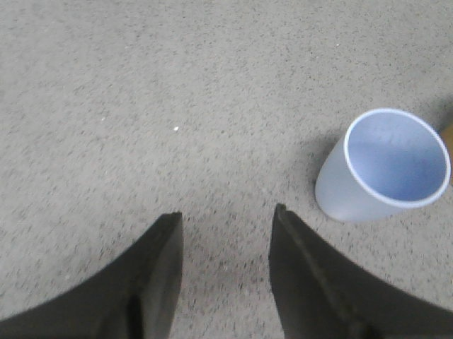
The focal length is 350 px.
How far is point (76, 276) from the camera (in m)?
0.29
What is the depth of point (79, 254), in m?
0.30
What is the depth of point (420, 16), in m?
0.46
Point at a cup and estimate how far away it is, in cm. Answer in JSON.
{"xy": [387, 167], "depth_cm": 30.7}
